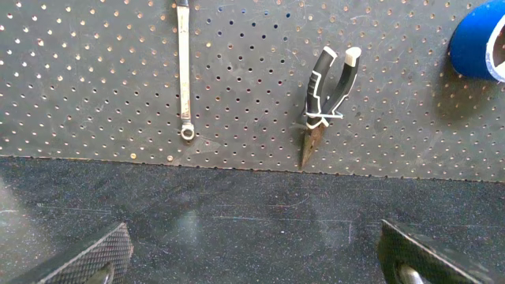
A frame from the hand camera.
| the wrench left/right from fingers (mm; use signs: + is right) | -93 |
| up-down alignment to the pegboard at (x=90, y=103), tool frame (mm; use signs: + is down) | 30 |
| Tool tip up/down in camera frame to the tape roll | up |
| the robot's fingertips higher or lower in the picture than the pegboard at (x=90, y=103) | lower |
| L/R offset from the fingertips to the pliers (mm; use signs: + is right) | 73 |
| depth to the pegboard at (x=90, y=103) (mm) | 336 |
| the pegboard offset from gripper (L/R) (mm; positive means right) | -223 |
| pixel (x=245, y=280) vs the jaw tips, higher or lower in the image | lower |
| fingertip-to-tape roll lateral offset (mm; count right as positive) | 241 |
